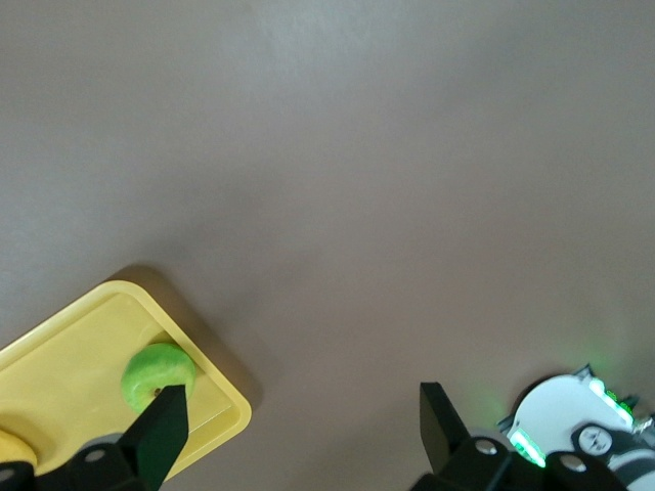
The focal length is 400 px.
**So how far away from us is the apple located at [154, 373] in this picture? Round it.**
43 cm

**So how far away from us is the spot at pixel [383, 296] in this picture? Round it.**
54 cm

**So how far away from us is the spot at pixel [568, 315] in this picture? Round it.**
62 cm

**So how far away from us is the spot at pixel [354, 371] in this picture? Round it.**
57 cm

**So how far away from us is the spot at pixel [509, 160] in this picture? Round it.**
51 cm

